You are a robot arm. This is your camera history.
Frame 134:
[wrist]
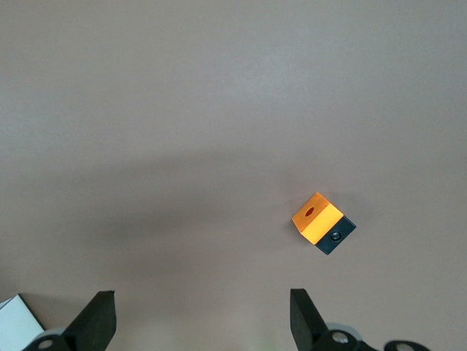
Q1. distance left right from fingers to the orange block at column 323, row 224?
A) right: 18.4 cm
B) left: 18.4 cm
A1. A

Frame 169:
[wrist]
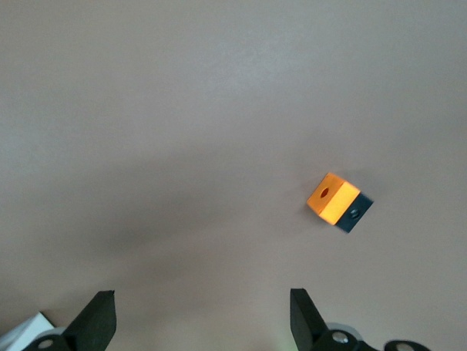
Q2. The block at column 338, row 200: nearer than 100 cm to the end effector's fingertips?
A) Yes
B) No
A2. A

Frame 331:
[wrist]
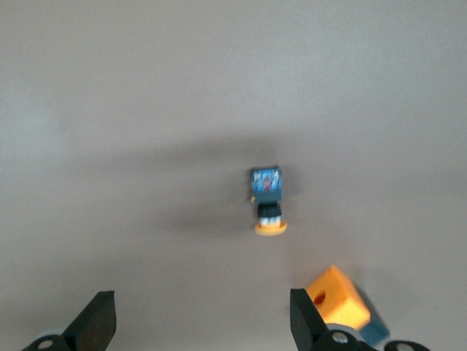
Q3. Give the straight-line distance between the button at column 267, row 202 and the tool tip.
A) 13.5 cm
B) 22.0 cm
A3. B

